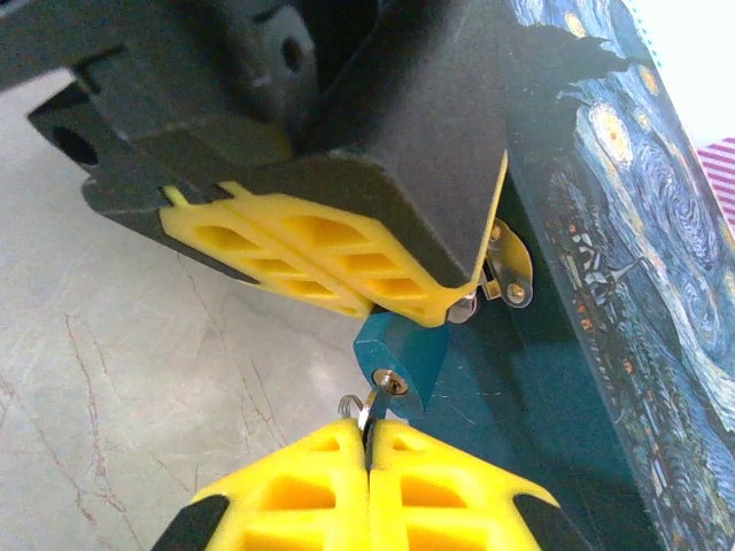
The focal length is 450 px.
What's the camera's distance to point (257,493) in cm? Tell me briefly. 6.5 cm from the camera.
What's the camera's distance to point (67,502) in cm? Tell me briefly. 10.1 cm from the camera.
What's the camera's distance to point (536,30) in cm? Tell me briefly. 13.2 cm from the camera.
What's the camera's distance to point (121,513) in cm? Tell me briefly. 10.6 cm from the camera.
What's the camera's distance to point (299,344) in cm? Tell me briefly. 14.4 cm from the camera.
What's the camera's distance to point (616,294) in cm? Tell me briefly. 11.7 cm from the camera.
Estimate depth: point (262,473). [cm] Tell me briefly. Looks like 7.0 cm.
